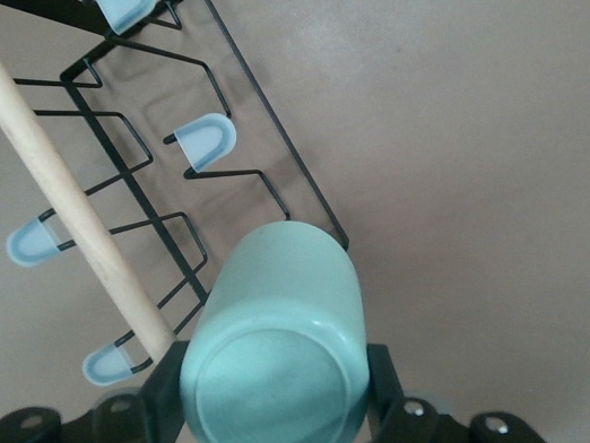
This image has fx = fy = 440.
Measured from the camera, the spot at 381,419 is 12.1 cm away.
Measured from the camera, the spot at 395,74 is 31.0 cm away.
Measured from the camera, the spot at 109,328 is 40.1 cm away.
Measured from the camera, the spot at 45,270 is 39.5 cm away.
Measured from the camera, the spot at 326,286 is 14.3 cm away.
